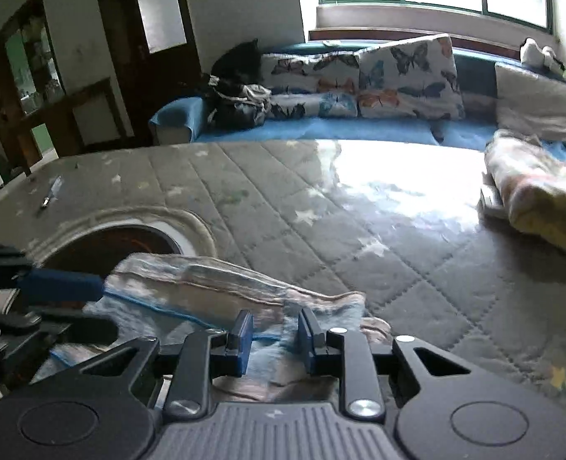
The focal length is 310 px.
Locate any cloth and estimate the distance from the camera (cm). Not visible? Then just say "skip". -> x=211, y=283, 17.9 centimetres
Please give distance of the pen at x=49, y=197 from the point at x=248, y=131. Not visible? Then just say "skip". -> 113.0 centimetres.
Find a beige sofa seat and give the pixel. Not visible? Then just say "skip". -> skip
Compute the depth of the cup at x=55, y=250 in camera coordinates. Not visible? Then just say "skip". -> skip
